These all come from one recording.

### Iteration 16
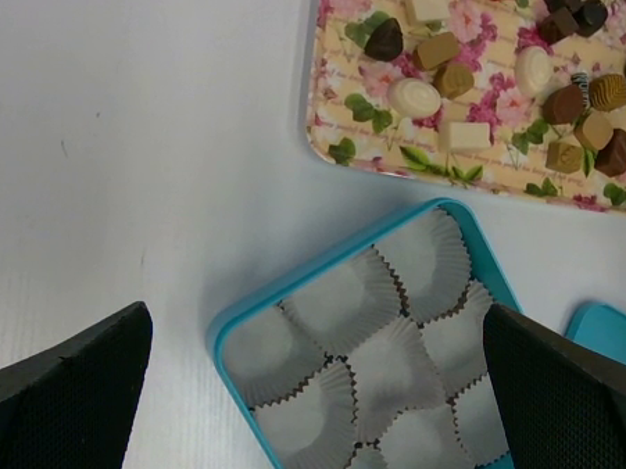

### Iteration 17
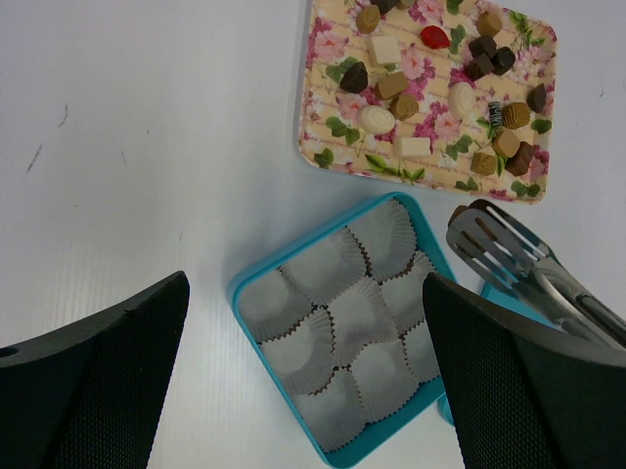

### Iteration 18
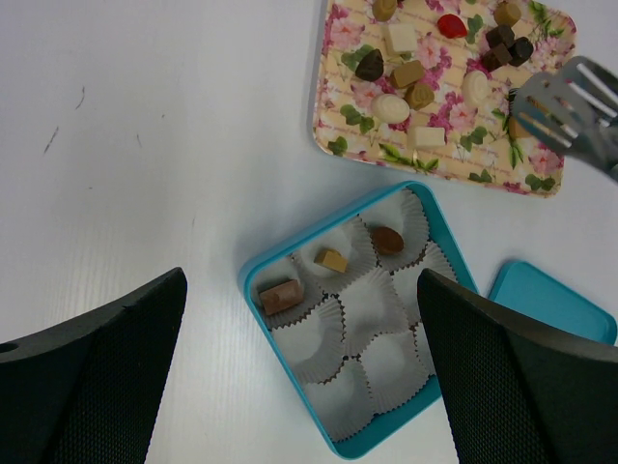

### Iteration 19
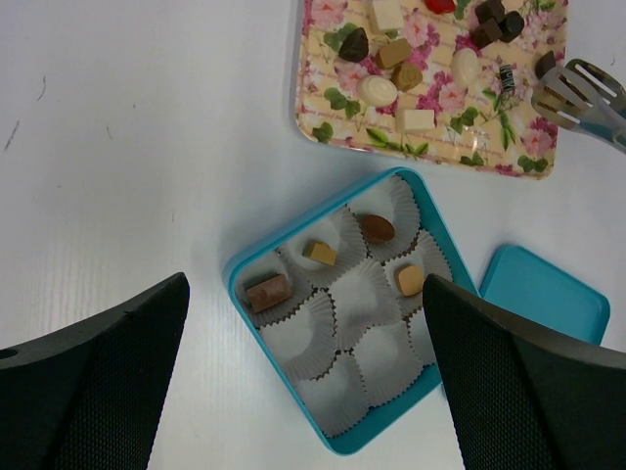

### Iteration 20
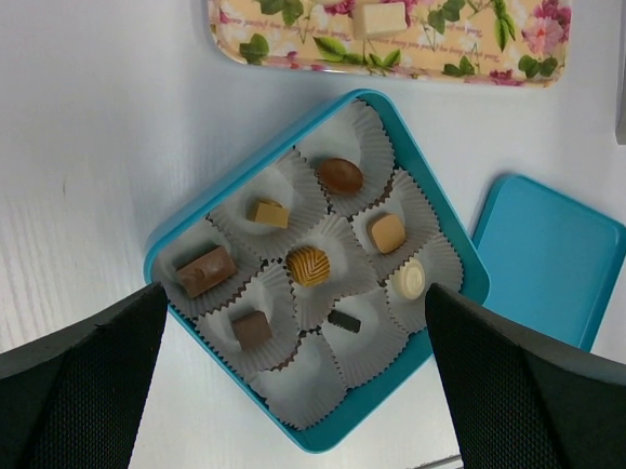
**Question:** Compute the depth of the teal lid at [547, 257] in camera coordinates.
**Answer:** Relative to the camera, the teal lid at [547, 257] sits at a depth of 407 millimeters.

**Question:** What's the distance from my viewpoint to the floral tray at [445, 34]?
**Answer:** The estimated depth of the floral tray at [445, 34] from the camera is 329 millimeters.

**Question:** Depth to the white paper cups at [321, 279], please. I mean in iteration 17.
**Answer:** In camera coordinates, the white paper cups at [321, 279] has a depth of 364 millimeters.

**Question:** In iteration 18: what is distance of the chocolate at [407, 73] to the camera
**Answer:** The chocolate at [407, 73] lies at roughly 361 millimeters from the camera.

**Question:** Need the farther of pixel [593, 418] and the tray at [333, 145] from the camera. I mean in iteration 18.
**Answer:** Between pixel [593, 418] and the tray at [333, 145], the one lying at greater depth is the tray at [333, 145].

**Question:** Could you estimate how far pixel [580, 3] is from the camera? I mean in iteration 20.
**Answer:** The depth of pixel [580, 3] is 374 millimeters.

